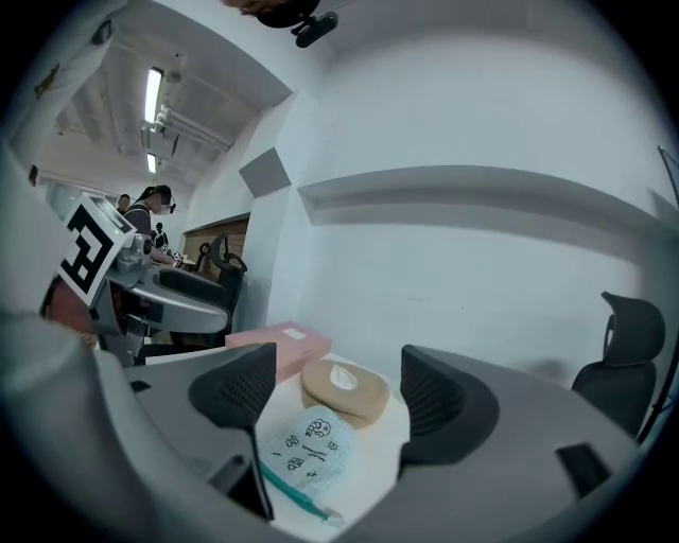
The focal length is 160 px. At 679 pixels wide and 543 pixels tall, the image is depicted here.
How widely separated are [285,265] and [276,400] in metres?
0.58

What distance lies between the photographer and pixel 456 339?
1.497 feet

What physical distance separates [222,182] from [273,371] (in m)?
2.56

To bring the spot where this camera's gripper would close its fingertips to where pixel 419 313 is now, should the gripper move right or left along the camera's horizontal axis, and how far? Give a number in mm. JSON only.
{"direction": "right", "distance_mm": 303}

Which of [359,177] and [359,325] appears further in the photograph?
[359,325]

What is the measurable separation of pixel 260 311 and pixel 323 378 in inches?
21.17

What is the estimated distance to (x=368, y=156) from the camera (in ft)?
1.77

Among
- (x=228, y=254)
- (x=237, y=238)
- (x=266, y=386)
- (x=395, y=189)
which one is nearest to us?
(x=266, y=386)

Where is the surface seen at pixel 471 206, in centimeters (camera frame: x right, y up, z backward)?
(48.6, 22.7, -46.7)

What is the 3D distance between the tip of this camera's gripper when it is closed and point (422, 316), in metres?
0.54

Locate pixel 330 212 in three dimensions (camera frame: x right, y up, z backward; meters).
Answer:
(-0.045, 0.290, -0.813)

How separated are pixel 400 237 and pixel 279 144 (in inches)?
27.48

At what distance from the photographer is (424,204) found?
1.849 ft

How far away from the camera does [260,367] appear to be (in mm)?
69

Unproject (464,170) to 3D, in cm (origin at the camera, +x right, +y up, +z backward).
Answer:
(39.1, 30.6, -37.8)

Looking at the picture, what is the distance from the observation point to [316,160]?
0.69 m

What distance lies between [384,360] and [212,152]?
172.84 inches

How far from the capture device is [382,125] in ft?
1.71

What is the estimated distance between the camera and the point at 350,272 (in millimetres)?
713

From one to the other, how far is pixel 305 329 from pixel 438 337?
0.54 metres

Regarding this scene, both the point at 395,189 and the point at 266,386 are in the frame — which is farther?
the point at 395,189

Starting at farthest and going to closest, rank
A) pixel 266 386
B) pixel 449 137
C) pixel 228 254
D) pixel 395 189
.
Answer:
pixel 228 254 > pixel 395 189 > pixel 449 137 > pixel 266 386

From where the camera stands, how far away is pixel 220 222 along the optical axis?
62.27 inches

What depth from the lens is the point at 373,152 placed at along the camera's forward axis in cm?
52.8

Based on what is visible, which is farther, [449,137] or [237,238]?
[237,238]

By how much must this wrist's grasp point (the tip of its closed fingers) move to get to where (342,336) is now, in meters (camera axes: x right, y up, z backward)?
(0.021, -0.264, -0.594)

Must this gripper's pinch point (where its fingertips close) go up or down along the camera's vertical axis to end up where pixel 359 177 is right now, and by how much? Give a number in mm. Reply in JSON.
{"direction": "up", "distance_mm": 409}
